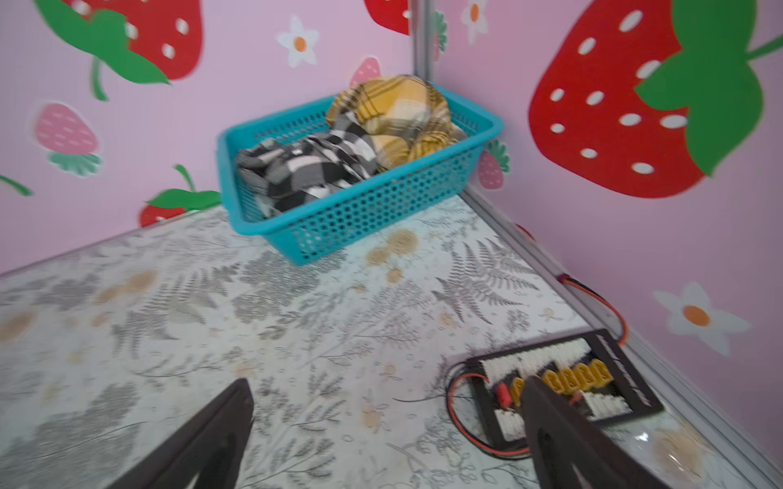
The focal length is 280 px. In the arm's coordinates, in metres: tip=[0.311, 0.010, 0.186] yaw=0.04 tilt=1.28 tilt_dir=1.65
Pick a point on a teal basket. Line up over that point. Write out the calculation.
Teal basket: at (324, 225)
Spot straight below the gripper: (410, 479)
Offset right in the image ~ -0.084 m
Offset up in the image ~ 0.214 m
Image right, in the arm's axes = (cos(yaw), sin(yaw)) = (cos(0.04), sin(0.04)) = (0.999, 0.040)
Image up, in the arm's axes = (-sin(yaw), cos(yaw)) = (-0.040, 0.999)
Move = offset right * image right + offset up * image up = -0.084 * (0.999, 0.040) + 0.214 * (-0.040, 0.999) = (-0.092, 0.210) m
Target = tip + move = (0.311, 0.010) + (-0.092, 0.210) = (0.219, 0.220) m
Distance to move = sqrt((-0.092)**2 + 0.210**2) = 0.229 m
Lined up to begin with (within 0.02 m)? 0.229 >= 0.02, so no
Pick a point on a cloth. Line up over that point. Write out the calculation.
Cloth: at (398, 106)
Spot straight below the gripper: (410, 479)
Offset right in the image ~ 0.014 m, ignoring height (the point only appears left of the landing spot because of the viewpoint)
Offset up in the image ~ 0.382 m
Image right, in the arm's axes = (cos(yaw), sin(yaw)) = (cos(0.04), sin(0.04)) = (0.999, 0.040)
Image up, in the arm's axes = (-sin(yaw), cos(yaw)) = (-0.040, 0.999)
Move = offset right * image right + offset up * image up = 0.014 * (0.999, 0.040) + 0.382 * (-0.040, 0.999) = (-0.001, 0.382) m
Target = tip + move = (0.311, 0.010) + (-0.001, 0.382) = (0.310, 0.392) m
Distance to move = sqrt((-0.001)**2 + 0.382**2) = 0.382 m
Lined up to begin with (within 0.02 m)? 0.382 >= 0.02, so no
